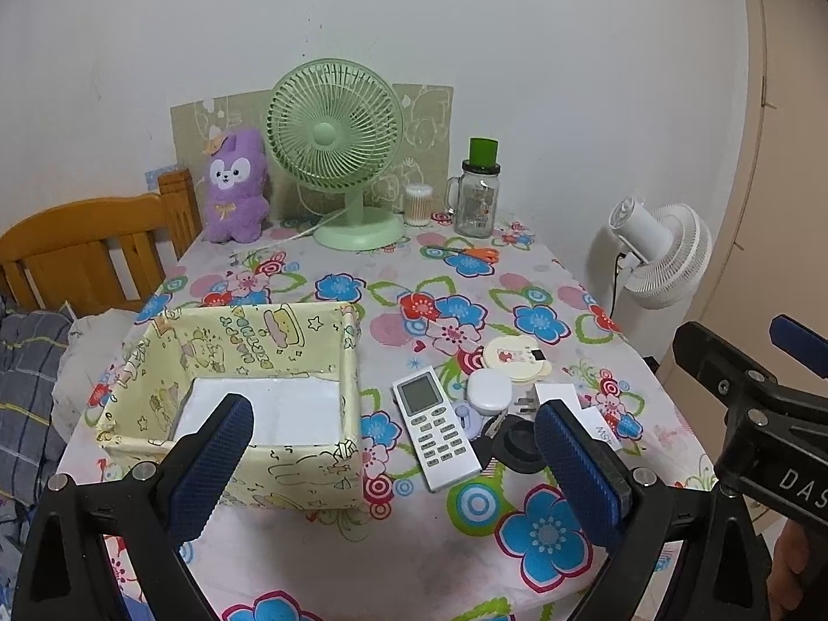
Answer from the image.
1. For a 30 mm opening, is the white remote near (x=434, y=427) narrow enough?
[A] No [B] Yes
A
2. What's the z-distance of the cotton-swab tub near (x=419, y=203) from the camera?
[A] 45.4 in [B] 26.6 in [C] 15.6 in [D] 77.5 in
B
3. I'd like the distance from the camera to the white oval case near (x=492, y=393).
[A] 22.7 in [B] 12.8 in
B
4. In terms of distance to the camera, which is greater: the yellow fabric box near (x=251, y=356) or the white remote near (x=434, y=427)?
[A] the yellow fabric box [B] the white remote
A
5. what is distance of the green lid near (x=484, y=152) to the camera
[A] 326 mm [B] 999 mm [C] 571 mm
C
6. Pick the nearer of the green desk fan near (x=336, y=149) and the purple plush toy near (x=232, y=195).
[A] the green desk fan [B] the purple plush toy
A
